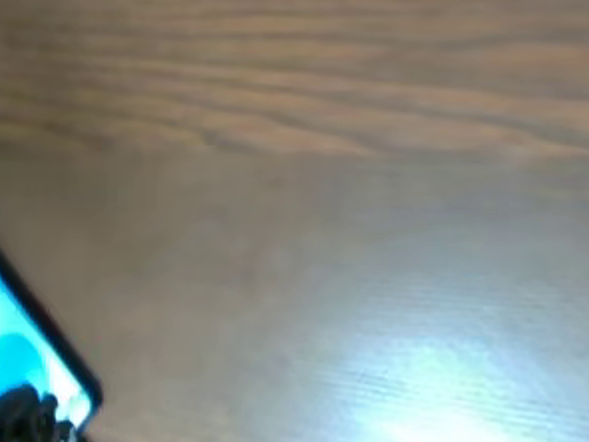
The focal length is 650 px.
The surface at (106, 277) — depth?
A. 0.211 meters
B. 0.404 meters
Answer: B. 0.404 meters
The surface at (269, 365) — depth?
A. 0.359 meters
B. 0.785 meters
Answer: A. 0.359 meters
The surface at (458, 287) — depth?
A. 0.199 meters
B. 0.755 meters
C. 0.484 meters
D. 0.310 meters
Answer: D. 0.310 meters
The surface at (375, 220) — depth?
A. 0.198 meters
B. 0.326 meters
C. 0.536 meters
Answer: B. 0.326 meters
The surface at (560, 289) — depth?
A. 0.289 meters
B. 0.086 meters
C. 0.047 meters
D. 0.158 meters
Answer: A. 0.289 meters
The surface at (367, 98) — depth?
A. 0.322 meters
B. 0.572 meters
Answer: A. 0.322 meters
